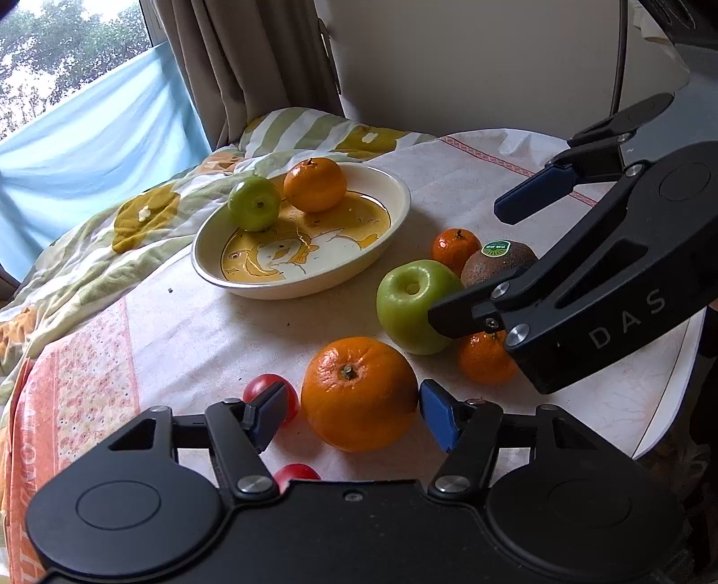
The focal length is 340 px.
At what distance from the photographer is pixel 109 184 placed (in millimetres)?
1082

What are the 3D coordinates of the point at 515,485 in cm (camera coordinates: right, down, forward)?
(3.3, 3.6, 5.7)

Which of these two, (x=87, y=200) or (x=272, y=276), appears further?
(x=87, y=200)

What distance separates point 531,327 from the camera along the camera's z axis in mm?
78

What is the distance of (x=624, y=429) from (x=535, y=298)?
0.437 ft

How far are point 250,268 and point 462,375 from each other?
196 millimetres

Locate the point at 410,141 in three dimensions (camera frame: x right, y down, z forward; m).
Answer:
(0.144, -0.437, 0.772)

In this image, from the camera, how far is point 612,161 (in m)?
0.101

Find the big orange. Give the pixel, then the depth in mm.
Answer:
(359, 393), 127 mm

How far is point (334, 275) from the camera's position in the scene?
0.225 meters

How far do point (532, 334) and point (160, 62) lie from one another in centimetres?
159.5

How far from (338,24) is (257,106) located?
0.501 metres

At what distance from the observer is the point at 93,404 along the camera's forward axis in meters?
0.212

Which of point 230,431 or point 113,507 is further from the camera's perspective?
point 230,431

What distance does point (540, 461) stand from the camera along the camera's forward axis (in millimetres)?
63

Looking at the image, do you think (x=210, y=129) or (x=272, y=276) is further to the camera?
(x=210, y=129)

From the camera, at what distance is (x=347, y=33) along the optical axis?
989mm

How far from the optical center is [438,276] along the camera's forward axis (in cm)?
17.8
